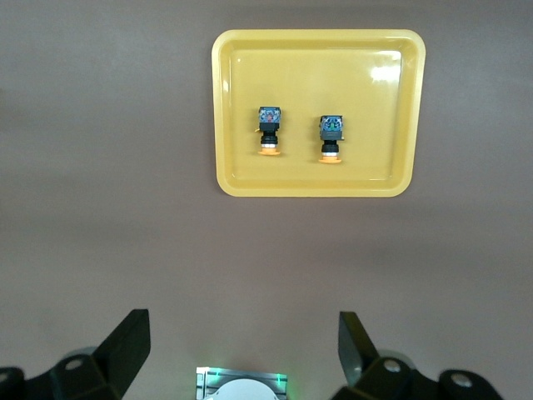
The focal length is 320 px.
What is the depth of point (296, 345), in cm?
67.3
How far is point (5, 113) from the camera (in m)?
0.56
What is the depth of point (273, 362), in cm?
68.5
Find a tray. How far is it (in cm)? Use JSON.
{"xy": [354, 74], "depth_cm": 53.5}
